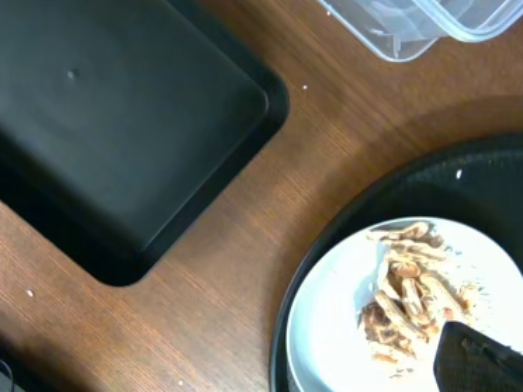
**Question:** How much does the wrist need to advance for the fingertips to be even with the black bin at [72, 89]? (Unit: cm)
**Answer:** 26.2 cm.

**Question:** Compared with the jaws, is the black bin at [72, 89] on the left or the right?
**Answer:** That's left.

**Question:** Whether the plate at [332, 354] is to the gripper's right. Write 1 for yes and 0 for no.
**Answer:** 1

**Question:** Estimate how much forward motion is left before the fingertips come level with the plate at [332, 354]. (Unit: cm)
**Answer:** 19.9 cm in the pointing direction.

